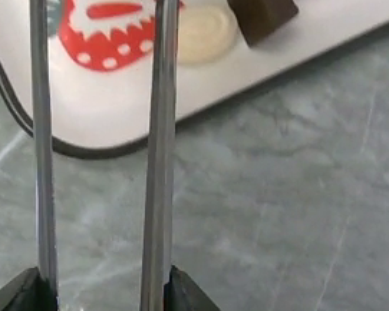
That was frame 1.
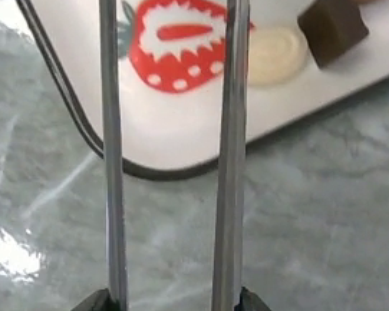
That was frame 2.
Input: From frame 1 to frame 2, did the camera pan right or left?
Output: Left.
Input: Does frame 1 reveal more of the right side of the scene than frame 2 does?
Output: Yes.
